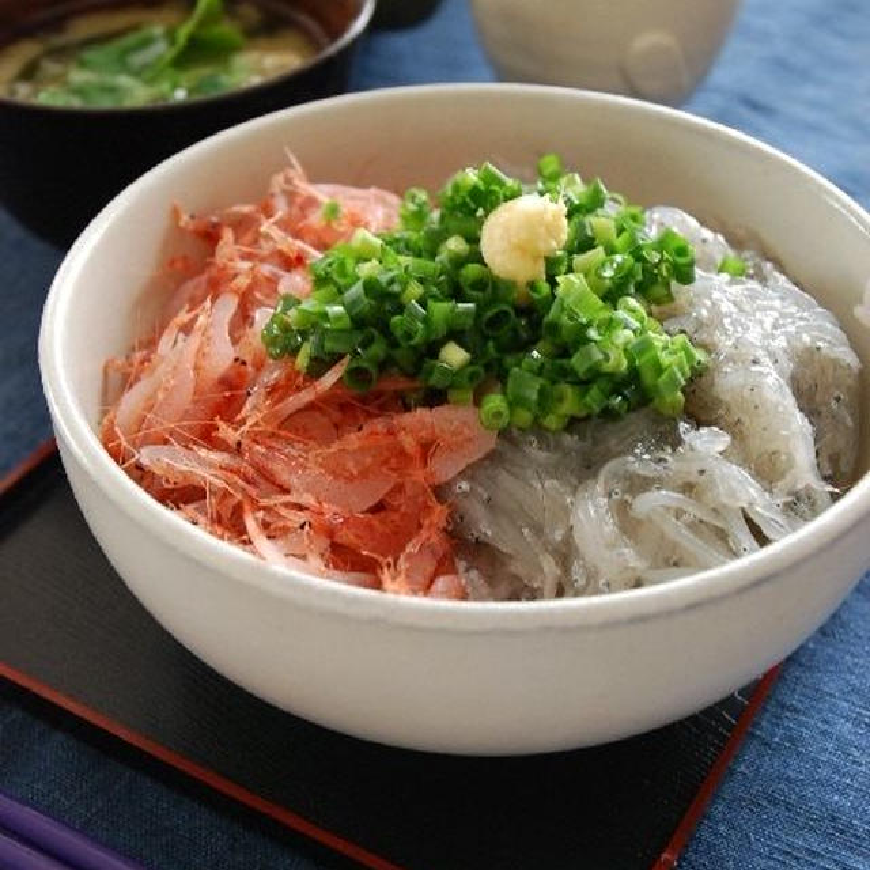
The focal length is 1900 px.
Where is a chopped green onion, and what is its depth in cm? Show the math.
Location: (495, 314)
Edges: (279, 302), (723, 261)
Span in pixels = √((723 - 279)² + (302 - 261)²) = 446 px
True span ≈ 7.3 cm
Distance = focal length · true span / span in pixels = 1900 · 7.3 / 446 = 31.1 cm
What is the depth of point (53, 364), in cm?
30.4
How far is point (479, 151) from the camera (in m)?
0.38
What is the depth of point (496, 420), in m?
0.30
